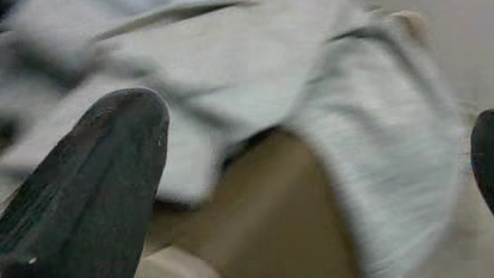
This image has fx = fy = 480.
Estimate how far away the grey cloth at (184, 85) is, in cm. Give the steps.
True size ≈ 30.1 cm
Opposite edges: (13, 32), (458, 172)
Size in pixels = √((458 − 13)² + (172 − 32)²) = 467 px
Distance = focal length × true size / size in pixels = 480 × 30.1 / 467 = 30.9 cm
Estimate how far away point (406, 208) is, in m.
0.334
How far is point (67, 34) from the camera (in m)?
0.260
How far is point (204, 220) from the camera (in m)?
0.231
